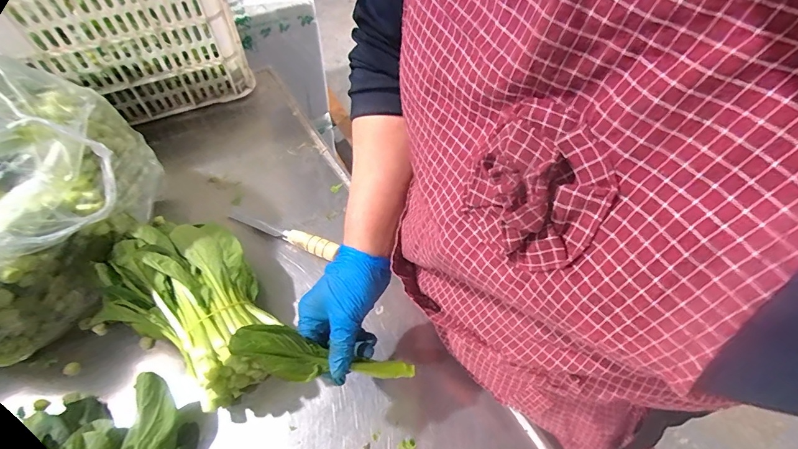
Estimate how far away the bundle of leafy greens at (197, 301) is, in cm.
48.5
